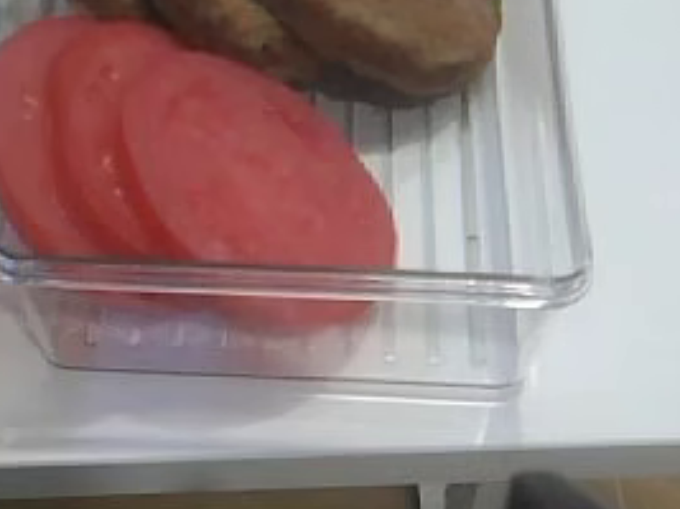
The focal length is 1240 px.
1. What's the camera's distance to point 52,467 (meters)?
Around 0.299 meters.
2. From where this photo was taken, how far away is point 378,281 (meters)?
The depth is 0.279 meters.
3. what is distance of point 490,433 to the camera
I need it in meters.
Somewhere near 0.312 meters.
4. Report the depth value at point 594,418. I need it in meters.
Its depth is about 0.317 meters.
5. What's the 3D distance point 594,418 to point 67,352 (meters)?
About 0.134 meters, straight-line.
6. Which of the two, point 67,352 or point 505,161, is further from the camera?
The farther one is point 505,161.
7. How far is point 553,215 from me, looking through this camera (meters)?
Roughly 0.338 meters from the viewpoint.
